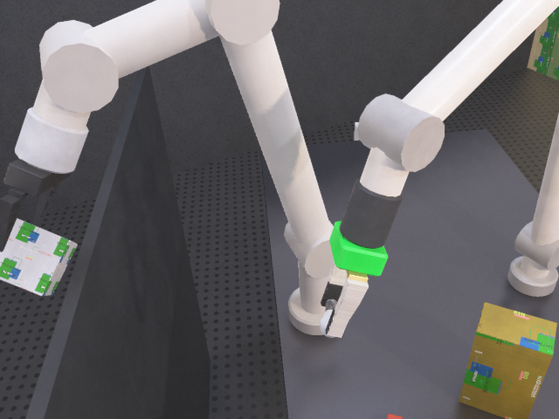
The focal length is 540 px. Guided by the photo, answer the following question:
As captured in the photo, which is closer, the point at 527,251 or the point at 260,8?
the point at 260,8

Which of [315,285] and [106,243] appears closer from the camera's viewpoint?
[106,243]

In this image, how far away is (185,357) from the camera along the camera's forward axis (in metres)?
1.542

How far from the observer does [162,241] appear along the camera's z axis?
1.347m

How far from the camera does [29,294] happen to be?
2467mm

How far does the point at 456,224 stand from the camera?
1.237m

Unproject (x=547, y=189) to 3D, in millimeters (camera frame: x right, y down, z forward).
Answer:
(458, -34, 926)

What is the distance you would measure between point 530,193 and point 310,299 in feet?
2.232

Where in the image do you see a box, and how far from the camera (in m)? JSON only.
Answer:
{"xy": [507, 361], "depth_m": 0.781}

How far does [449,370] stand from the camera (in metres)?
0.929

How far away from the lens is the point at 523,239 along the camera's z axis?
1019mm

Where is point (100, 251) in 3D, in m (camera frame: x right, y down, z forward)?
(-0.277, 0.066, 0.839)

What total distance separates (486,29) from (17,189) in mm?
576

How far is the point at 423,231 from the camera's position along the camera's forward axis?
4.015 feet

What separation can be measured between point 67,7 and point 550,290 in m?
2.338

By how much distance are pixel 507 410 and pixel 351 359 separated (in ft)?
0.853

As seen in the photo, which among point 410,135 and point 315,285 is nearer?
point 410,135

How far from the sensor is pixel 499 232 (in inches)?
47.54
